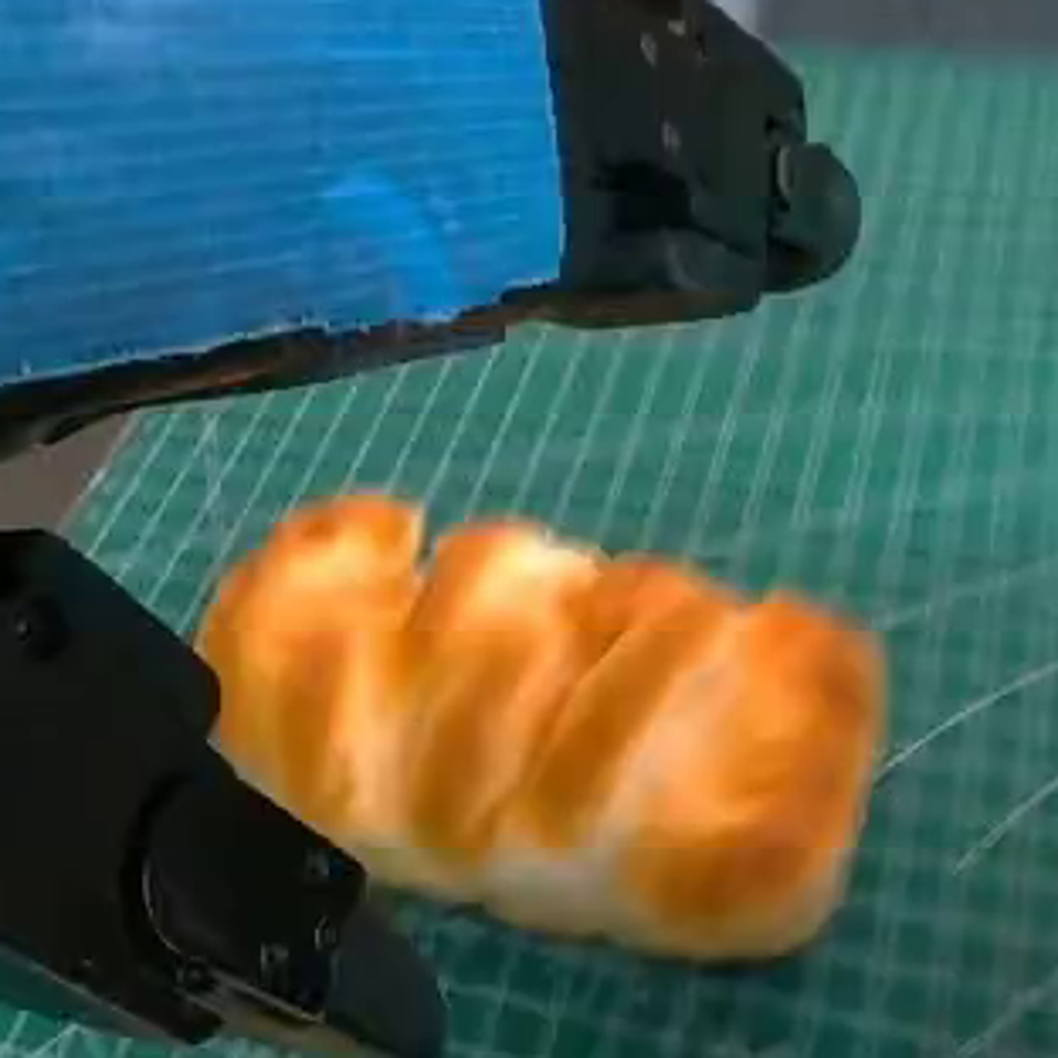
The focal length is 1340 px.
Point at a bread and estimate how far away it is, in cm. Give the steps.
Location: (554, 734)
Edges: (202, 633), (859, 816)
Size in pixels = √((859 − 202)² + (816 − 633)²) = 682 px
Physical size ≈ 10.6 cm
Distance from the camera = focal length × physical size / size in pixels = 1340 × 10.6 / 682 = 20.8 cm
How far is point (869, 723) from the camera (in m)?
0.201
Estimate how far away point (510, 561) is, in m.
0.212
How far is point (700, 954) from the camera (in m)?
0.199
